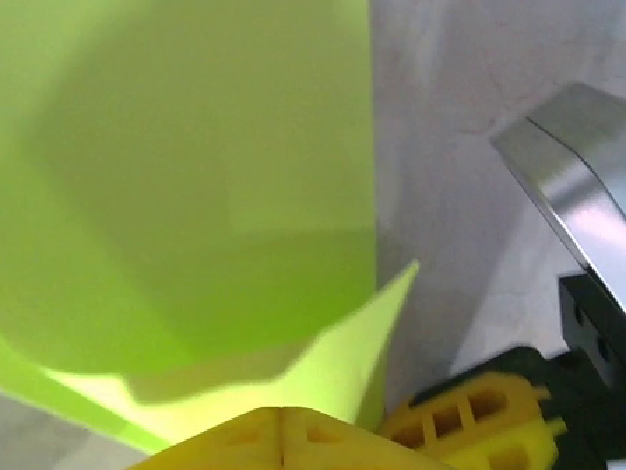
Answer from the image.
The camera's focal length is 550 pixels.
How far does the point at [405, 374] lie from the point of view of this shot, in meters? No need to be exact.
It's about 0.17 meters away.

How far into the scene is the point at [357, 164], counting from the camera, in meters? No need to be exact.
Around 0.14 meters.

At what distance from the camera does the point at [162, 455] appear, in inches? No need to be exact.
3 inches from the camera.

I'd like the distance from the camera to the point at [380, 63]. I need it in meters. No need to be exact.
That's 0.14 meters.

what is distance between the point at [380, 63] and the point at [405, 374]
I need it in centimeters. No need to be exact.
I get 9 centimeters.

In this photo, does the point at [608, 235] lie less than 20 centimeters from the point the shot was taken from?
yes

